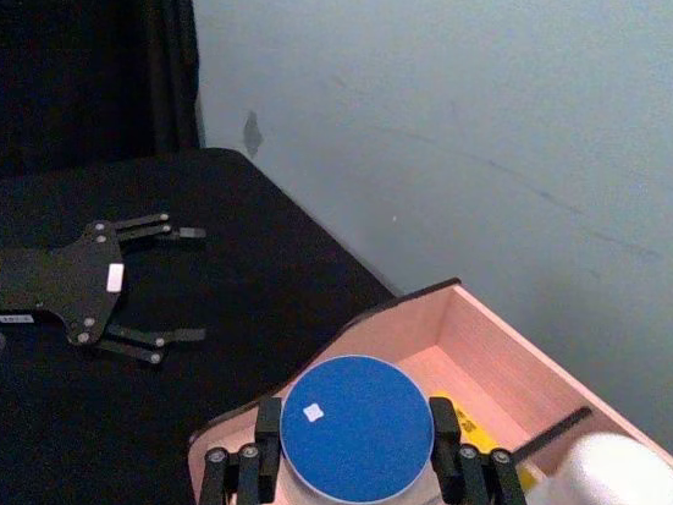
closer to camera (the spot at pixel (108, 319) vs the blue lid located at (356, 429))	The blue lid located at (356, 429)
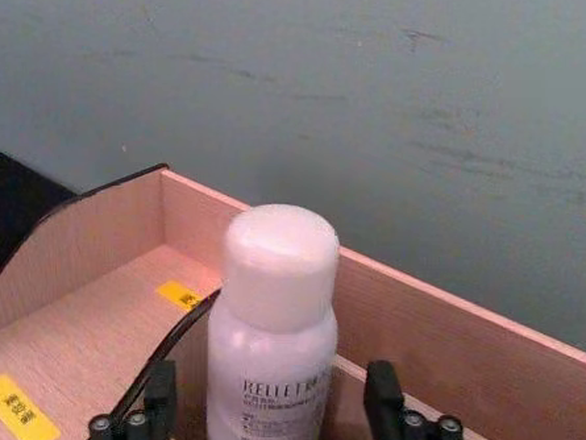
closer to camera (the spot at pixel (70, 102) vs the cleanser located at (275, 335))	The cleanser located at (275, 335)
